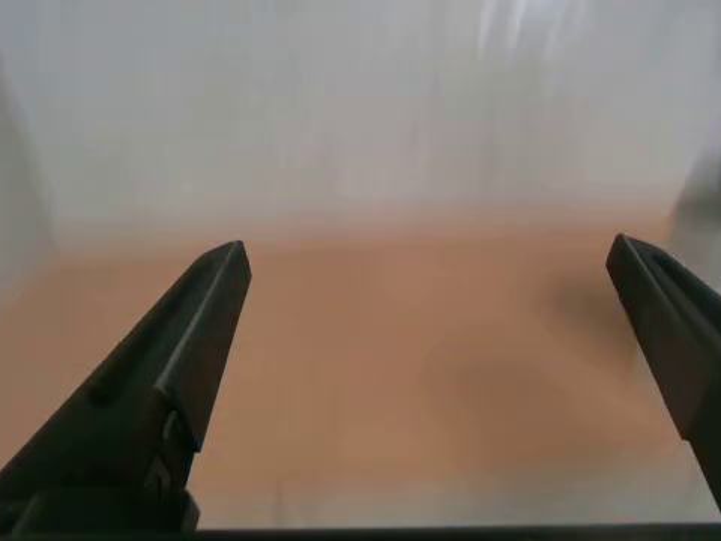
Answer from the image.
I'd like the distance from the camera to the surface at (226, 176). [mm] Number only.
926
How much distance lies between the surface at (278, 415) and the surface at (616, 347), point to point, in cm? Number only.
33.3
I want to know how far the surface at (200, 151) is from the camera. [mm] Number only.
899
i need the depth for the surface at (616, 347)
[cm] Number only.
47.4
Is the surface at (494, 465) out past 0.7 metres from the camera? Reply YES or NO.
NO.
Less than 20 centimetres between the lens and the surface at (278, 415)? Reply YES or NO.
NO.
